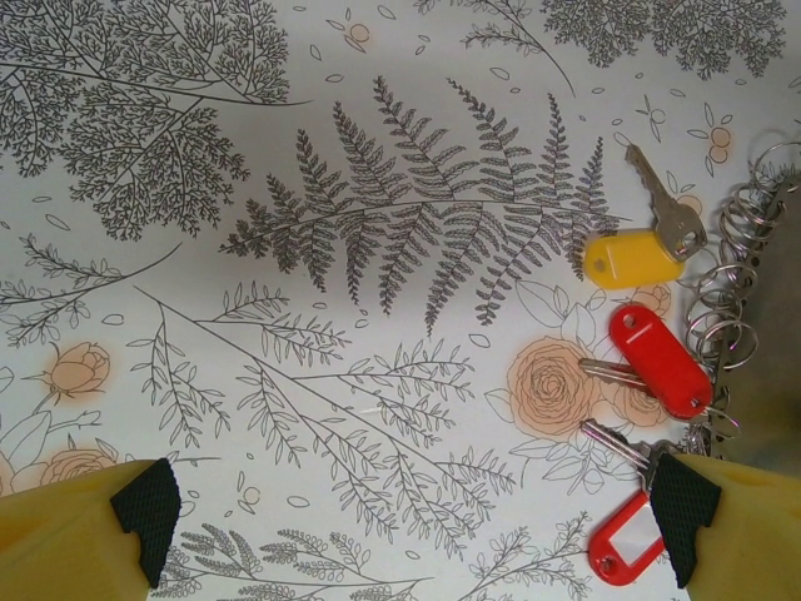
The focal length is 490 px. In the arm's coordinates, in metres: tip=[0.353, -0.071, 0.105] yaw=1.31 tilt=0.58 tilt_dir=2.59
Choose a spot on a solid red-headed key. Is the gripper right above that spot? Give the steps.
Solid red-headed key: at (660, 358)
Where the gripper would land: (367, 418)
Gap right in the image ≈ 0.114 m
Gap up in the image ≈ 0.020 m
Image right, in the arm's axes = (cos(yaw), sin(yaw)) = (cos(1.31), sin(1.31)) = (0.258, 0.966)
Image up, in the arm's axes = (-sin(yaw), cos(yaw)) = (-0.966, 0.258)
Move = gap right × image right + gap up × image up = 0.114 × (0.258, 0.966) + 0.020 × (-0.966, 0.258) = (0.010, 0.115) m
New position = tip + move = (0.353, -0.071) + (0.010, 0.115) = (0.363, 0.044) m
Length of the move = √(0.010² + 0.115²) = 0.115 m
Lined up (within 0.02 m)? 0.115 ≥ 0.02, so no
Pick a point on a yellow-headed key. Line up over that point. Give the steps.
Yellow-headed key: at (632, 259)
Where the gripper would land: (367, 418)
Gap right in the image ≈ 0.106 m
Gap up in the image ≈ 0.059 m
Image right, in the arm's axes = (cos(yaw), sin(yaw)) = (cos(1.31), sin(1.31)) = (0.258, 0.966)
Image up, in the arm's axes = (-sin(yaw), cos(yaw)) = (-0.966, 0.258)
Move = gap right × image right + gap up × image up = 0.106 × (0.258, 0.966) + 0.059 × (-0.966, 0.258) = (-0.030, 0.118) m
New position = tip + move = (0.353, -0.071) + (-0.030, 0.118) = (0.323, 0.047) m
Length of the move = √((-0.030)² + 0.118²) = 0.122 m
Lined up already (within 0.02 m)? 0.122 ≥ 0.02, so no
